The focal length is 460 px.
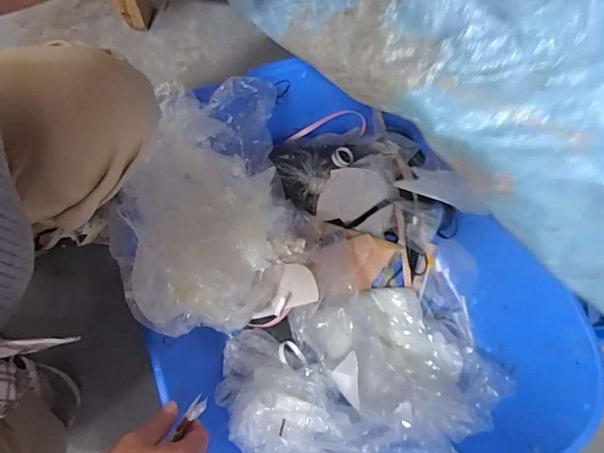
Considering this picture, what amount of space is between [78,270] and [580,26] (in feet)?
2.354

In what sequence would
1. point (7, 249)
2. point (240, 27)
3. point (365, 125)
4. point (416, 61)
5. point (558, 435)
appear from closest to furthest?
point (7, 249) < point (416, 61) < point (558, 435) < point (365, 125) < point (240, 27)

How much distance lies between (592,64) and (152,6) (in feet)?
2.533

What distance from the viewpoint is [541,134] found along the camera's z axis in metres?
0.406

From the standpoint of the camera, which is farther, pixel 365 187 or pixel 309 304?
pixel 365 187

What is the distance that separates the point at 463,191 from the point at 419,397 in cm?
27.0

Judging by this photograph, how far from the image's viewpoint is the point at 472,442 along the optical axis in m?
0.573

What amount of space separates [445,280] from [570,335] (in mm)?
189

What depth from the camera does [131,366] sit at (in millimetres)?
707

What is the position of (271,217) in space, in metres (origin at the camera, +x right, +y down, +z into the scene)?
(-0.043, -0.012, 0.647)

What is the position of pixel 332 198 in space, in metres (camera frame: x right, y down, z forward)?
(0.047, -0.044, 0.729)

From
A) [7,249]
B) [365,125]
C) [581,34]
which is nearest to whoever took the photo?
[7,249]

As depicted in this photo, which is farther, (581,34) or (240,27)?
(240,27)

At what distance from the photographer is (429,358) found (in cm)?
68.0

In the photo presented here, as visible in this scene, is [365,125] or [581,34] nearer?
[581,34]

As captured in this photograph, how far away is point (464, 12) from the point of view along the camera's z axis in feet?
1.315

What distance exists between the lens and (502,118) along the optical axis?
0.419 meters

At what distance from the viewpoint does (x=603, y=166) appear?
15.57 inches

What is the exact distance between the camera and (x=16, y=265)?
11.25 inches

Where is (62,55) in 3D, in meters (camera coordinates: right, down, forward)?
(-0.215, -0.154, 0.404)

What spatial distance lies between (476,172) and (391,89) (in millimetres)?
117

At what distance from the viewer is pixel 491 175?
1.450 ft

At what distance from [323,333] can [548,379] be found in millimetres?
299
